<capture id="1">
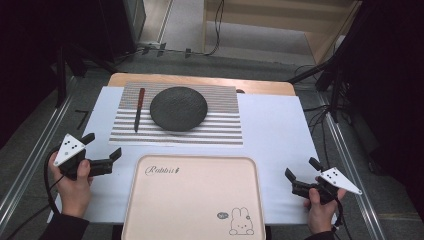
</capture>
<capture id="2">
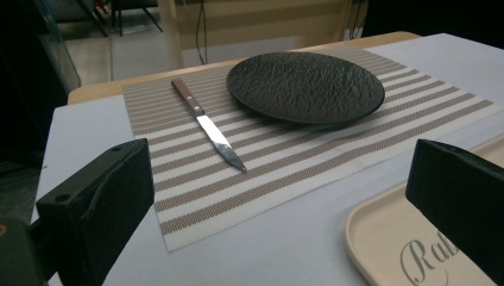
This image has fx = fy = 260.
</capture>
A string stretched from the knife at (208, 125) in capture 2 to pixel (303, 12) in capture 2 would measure 169.7 cm.
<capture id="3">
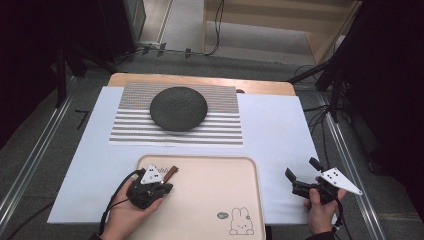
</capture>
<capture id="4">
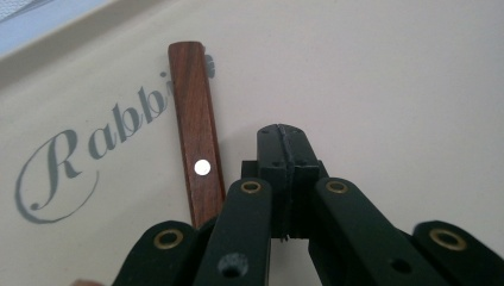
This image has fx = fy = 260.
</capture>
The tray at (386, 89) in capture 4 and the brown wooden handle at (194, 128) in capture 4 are 10.3 cm apart.
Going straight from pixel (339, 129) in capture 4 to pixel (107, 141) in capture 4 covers 10.4 cm.
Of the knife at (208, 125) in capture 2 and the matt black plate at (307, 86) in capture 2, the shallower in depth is the knife.
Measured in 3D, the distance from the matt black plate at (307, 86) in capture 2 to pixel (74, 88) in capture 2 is 150.5 cm.
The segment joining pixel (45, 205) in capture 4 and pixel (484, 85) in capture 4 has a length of 22.3 cm.
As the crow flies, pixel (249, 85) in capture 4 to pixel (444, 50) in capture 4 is 12.2 cm.
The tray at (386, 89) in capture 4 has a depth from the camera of 13.7 cm.
